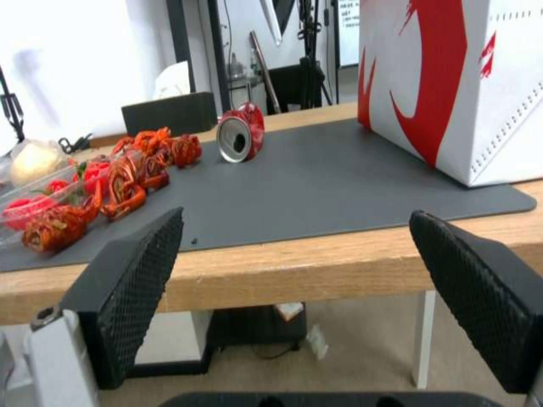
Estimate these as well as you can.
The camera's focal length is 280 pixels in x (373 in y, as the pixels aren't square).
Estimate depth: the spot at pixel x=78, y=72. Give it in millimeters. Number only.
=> 822
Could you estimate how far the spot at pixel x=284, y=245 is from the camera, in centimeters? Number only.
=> 20.9
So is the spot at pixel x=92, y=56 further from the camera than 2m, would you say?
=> No
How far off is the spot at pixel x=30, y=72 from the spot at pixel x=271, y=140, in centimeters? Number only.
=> 84.6
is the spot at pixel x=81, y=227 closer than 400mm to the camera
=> Yes
